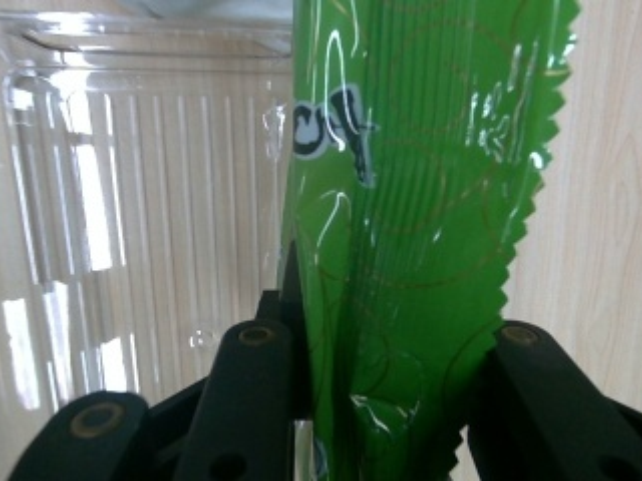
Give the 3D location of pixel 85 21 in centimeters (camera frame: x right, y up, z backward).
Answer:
(-9.9, 9.2, -18.2)

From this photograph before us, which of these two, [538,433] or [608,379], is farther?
[608,379]

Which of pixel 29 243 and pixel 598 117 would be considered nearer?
pixel 29 243

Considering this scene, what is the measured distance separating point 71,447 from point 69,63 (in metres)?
0.183

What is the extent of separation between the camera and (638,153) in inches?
9.38

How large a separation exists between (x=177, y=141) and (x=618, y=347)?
11.10 inches

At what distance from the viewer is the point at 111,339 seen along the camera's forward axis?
0.214m

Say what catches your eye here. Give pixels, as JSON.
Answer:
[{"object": "clear ribbed plastic container", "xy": [103, 201]}]

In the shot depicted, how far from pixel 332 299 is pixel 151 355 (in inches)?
7.15

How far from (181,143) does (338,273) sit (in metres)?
0.157

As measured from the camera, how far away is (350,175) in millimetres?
61

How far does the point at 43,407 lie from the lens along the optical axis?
0.216 metres

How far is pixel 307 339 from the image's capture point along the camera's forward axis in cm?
7.0

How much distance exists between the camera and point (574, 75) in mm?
222

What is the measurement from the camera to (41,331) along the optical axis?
20.8 cm

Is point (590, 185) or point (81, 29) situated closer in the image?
point (81, 29)

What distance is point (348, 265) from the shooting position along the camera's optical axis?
6.5 centimetres

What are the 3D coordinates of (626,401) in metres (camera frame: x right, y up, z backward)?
(0.197, -0.104, -0.277)
